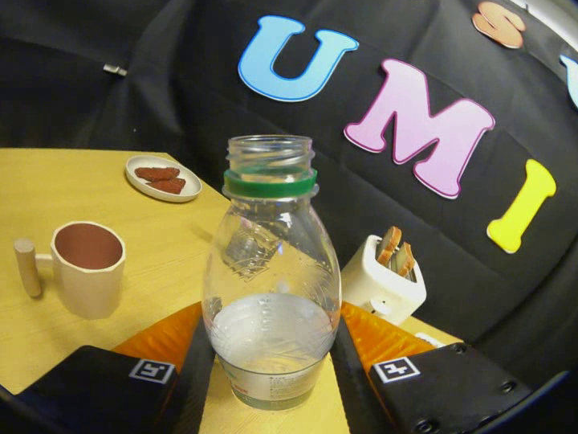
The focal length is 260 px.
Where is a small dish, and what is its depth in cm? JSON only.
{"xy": [143, 161], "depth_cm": 67.5}
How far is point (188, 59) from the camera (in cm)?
81.3
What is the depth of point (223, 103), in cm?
77.3
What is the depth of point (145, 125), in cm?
93.0
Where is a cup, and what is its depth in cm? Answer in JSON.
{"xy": [86, 259], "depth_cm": 24.0}
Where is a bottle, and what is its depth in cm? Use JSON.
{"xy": [271, 291], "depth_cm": 8.7}
